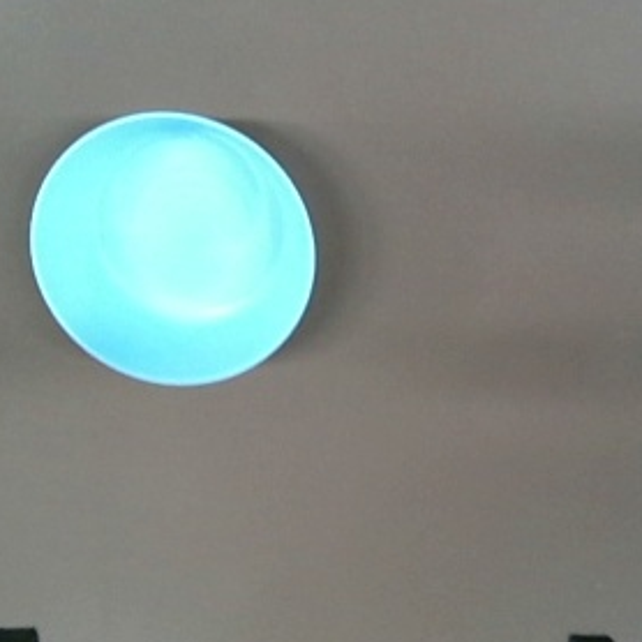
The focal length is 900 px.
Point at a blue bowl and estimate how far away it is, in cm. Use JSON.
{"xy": [174, 250], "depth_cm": 41.9}
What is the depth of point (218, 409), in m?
0.45
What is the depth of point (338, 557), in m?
0.48
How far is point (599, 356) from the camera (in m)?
0.44
